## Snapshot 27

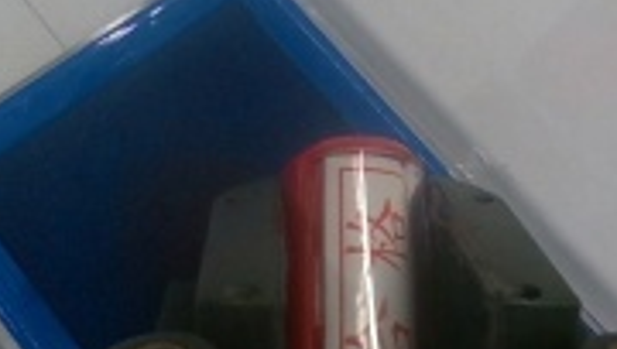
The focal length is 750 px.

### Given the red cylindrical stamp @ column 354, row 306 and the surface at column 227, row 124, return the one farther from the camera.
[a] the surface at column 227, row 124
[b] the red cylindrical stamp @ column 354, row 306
a

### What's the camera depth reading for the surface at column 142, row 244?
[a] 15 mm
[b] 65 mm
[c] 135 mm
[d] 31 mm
c

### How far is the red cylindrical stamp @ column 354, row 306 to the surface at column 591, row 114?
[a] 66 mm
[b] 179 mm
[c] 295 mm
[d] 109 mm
d

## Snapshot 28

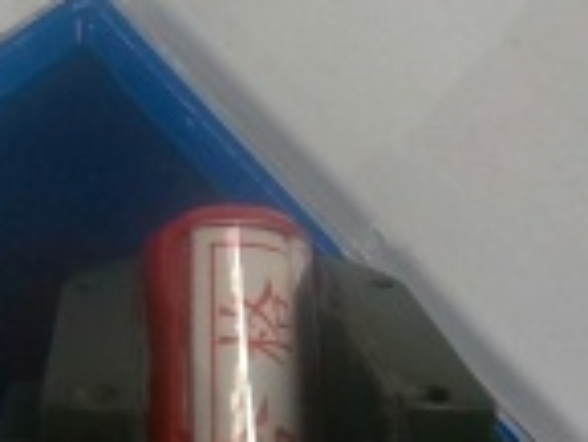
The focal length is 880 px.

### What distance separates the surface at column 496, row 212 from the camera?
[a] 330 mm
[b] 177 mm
b

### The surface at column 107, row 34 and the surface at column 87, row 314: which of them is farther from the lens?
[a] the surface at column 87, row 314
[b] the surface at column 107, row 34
b

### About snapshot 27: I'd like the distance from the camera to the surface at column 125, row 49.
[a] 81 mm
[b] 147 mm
b

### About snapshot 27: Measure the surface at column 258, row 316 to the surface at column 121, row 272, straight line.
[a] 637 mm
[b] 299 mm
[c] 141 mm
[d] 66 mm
d

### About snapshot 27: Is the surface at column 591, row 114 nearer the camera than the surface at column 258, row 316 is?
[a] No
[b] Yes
a

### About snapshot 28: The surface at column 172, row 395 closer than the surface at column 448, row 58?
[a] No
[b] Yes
b

